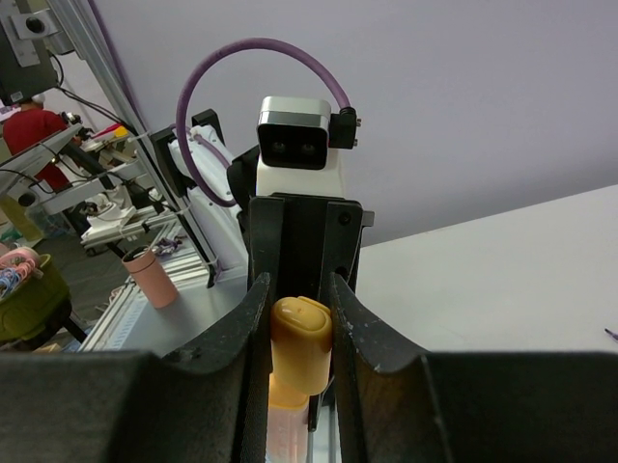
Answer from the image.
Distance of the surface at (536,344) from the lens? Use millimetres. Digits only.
486
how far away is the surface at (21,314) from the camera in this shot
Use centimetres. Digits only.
117.9
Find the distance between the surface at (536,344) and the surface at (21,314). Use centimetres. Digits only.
139.0
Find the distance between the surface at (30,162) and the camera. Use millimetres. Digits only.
704
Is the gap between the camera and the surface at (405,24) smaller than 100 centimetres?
Yep.
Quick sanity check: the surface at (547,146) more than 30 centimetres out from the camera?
Yep.
